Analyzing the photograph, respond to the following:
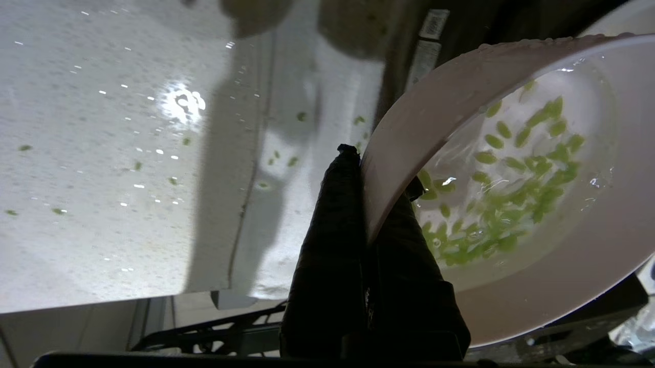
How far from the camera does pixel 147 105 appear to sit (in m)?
0.310

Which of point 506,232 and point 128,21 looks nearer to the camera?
point 506,232

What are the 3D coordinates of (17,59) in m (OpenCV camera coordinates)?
(-0.257, -0.106, 0.263)

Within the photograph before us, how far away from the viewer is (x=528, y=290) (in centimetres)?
16.9

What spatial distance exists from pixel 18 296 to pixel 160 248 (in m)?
0.143

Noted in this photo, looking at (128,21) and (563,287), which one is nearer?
(563,287)

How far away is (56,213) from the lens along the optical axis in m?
0.323

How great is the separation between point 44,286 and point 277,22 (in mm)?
362

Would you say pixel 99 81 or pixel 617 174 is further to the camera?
pixel 99 81

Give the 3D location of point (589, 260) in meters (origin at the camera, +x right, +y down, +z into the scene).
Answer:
(0.126, 0.035, 0.160)

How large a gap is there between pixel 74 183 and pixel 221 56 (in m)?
0.193

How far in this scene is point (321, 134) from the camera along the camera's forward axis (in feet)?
1.196

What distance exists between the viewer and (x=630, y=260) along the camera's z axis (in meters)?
0.151

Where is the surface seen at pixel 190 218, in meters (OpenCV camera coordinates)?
(-0.160, 0.033, 0.371)

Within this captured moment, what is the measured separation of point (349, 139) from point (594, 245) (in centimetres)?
25.3

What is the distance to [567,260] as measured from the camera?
0.165 metres

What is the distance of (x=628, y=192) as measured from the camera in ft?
0.496

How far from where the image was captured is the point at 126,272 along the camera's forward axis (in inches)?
14.43

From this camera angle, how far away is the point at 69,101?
0.947ft

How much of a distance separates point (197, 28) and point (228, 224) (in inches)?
8.21

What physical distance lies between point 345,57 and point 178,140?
0.189 meters
